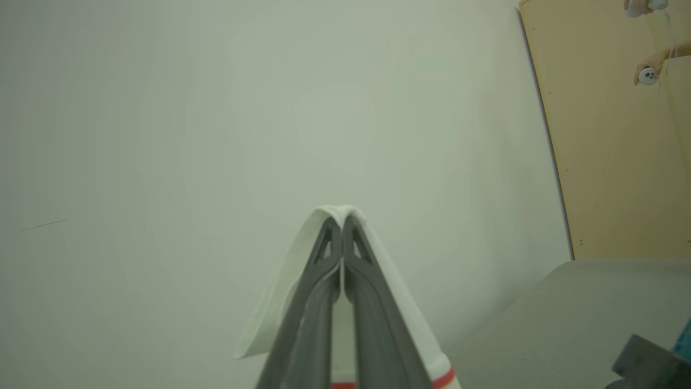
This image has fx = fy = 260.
The camera sees the point at column 552, row 209 at a depth of 109.5 cm.
The distance of the point at column 163, row 303 from the point at column 377, row 202 is about 58.7 cm.
Seen from the camera, the point at column 397, row 20 lies at a depth of 85.0 cm.
From the lens, the point at column 377, row 202 is about 79.7 cm away.
In camera coordinates, the point at column 532, row 196 has a depth of 105.9 cm.
The camera is separated from the point at column 73, row 64 by 50.8 cm.
